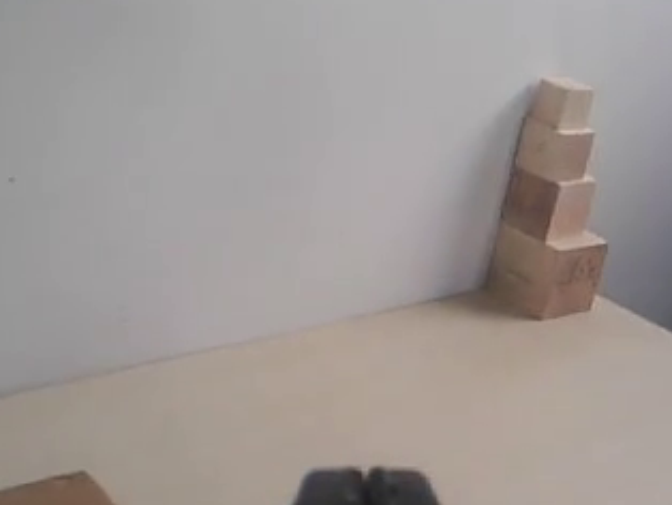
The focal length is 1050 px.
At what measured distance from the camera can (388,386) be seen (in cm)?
86.3

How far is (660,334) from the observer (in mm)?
1058

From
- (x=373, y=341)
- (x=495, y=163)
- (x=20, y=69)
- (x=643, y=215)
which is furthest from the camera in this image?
(x=643, y=215)

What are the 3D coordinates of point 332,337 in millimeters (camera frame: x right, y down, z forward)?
(-3, 75, 934)

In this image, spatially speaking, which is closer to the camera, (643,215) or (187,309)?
(187,309)

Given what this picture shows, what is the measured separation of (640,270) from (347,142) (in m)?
0.57

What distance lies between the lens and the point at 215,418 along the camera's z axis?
0.78m

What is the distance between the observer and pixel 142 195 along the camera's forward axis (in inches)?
30.18

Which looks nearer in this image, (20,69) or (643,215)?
(20,69)

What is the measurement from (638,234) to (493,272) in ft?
0.89

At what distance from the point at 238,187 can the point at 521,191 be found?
344 mm

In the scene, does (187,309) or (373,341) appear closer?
(187,309)

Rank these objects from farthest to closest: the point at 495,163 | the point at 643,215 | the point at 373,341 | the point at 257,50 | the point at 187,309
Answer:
the point at 643,215 > the point at 495,163 > the point at 373,341 > the point at 187,309 > the point at 257,50

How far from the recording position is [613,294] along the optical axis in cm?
128.4

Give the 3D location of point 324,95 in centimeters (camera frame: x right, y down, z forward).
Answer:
(-0.9, -12.5, 83.9)

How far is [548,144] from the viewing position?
101.7 centimetres

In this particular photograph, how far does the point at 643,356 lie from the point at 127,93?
55.6cm

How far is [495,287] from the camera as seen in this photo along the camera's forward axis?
3.566ft

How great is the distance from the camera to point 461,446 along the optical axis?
0.80 m

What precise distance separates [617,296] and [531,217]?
308mm

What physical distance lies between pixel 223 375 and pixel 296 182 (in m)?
0.17

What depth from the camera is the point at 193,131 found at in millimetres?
772

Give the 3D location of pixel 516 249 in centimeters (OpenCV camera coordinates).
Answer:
(18.3, -0.3, 105.8)
